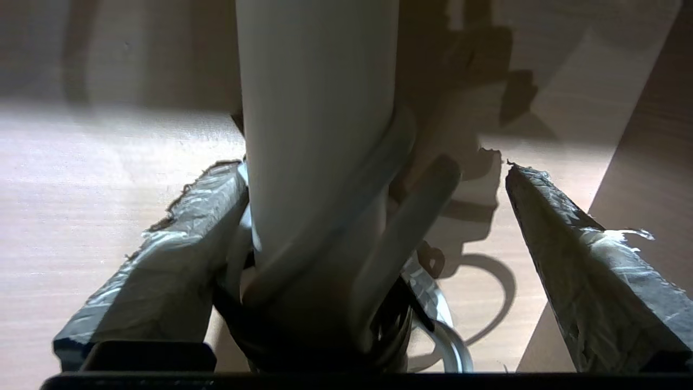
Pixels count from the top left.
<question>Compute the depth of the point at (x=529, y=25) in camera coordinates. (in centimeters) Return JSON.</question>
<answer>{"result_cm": 12.4}</answer>
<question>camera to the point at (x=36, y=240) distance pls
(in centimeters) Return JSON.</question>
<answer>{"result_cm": 11.7}</answer>
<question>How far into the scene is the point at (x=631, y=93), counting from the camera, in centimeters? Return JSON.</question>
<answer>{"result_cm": 14.3}</answer>
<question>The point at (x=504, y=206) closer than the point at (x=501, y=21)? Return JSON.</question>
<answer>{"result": false}</answer>
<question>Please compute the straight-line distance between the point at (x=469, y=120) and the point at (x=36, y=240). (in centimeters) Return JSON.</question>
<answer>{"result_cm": 15.9}</answer>
